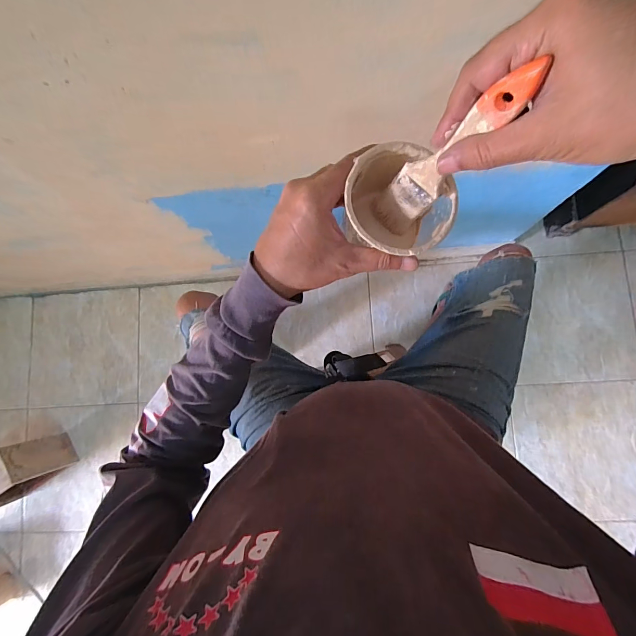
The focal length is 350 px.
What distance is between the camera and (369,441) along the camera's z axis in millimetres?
319

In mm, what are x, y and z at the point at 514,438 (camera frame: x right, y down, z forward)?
(596, 365, 1062)

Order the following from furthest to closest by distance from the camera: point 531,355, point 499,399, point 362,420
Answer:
point 531,355 > point 499,399 > point 362,420

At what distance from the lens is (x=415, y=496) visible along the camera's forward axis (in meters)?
0.246

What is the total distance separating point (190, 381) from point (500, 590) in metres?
0.275

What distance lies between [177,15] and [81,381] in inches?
47.70

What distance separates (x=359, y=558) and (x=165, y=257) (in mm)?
1075

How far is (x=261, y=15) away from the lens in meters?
0.347

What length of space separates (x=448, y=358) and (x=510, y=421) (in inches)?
26.26

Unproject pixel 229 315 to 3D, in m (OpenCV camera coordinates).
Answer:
(-0.077, -0.002, 0.306)

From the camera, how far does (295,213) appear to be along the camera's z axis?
0.277 meters

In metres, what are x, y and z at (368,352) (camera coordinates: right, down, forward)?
(0.162, 0.110, 1.128)

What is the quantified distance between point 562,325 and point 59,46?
1295 mm

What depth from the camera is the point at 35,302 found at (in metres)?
1.245

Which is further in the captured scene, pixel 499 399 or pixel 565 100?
pixel 499 399

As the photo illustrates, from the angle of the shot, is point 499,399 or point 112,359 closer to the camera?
point 499,399

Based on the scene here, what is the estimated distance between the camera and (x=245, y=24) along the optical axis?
35.3 centimetres

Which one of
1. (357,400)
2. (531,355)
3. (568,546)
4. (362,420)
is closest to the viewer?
(568,546)

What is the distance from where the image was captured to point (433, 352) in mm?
603

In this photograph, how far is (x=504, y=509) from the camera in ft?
0.785

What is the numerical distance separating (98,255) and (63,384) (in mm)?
535

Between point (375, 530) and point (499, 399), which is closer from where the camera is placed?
point (375, 530)

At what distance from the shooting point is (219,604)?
0.655ft
